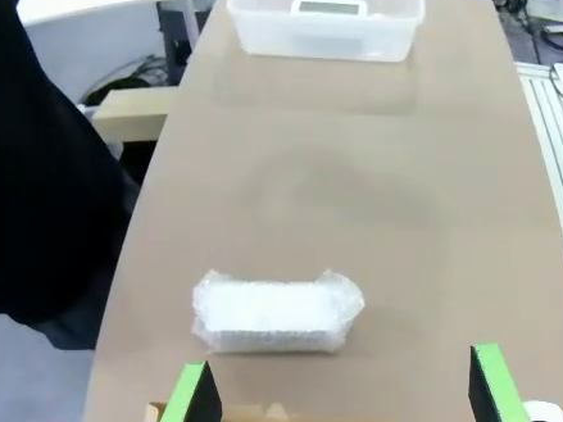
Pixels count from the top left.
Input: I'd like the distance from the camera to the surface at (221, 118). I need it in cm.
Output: The depth is 72.0 cm.
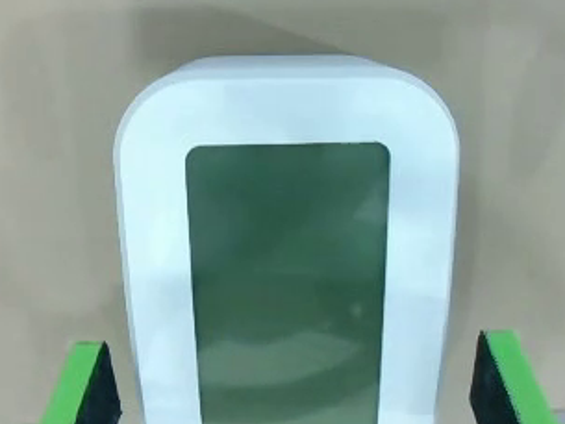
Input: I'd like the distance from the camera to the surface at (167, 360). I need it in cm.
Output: The depth is 14.5 cm.
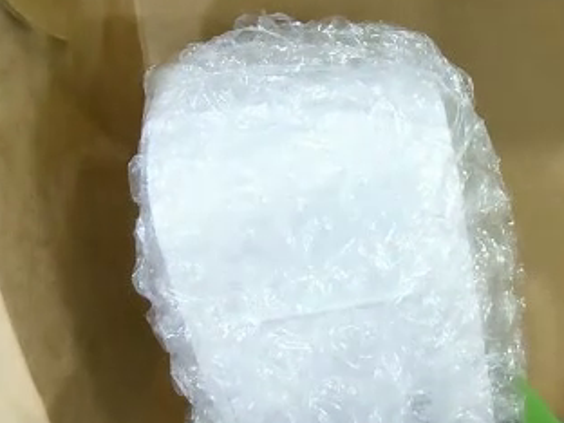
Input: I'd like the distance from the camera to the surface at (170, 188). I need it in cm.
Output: The depth is 9.4 cm.
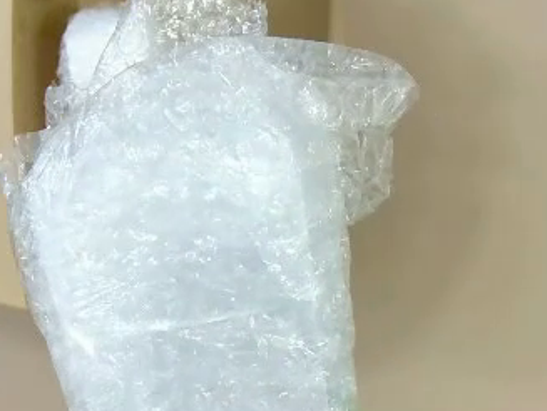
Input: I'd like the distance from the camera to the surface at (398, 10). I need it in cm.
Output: The depth is 37.7 cm.
